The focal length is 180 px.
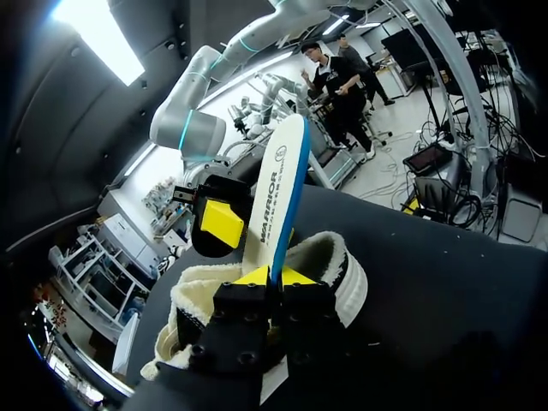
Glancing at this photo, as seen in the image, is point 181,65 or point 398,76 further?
point 181,65

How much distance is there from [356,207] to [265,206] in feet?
0.484

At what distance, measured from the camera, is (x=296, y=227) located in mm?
274

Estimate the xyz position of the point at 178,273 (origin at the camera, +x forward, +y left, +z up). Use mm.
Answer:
(483, 309, -230)

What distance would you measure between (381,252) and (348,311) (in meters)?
0.075

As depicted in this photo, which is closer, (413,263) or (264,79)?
(413,263)

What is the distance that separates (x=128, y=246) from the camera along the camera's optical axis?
2.899 metres

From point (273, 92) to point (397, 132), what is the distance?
1645 mm

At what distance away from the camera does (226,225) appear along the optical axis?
127mm

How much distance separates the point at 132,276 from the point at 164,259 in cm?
227.4

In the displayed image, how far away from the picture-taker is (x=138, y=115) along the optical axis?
3025 millimetres

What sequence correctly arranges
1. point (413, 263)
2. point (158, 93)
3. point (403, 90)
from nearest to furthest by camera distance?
point (413, 263) → point (403, 90) → point (158, 93)

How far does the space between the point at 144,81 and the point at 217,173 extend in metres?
3.966

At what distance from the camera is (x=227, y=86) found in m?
3.867

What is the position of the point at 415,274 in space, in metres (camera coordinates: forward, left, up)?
(0.103, -0.111, -0.058)

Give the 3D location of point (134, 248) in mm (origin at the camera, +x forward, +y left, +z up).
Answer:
(3021, 3127, -1053)

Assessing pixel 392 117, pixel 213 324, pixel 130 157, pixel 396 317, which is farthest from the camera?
pixel 130 157

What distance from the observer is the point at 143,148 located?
140.82 inches

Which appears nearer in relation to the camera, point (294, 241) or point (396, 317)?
point (396, 317)

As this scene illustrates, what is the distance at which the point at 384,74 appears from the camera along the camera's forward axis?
242.4cm

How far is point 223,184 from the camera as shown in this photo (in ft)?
0.719

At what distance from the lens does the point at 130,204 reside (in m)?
3.618

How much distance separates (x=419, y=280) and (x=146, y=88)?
14.737 feet
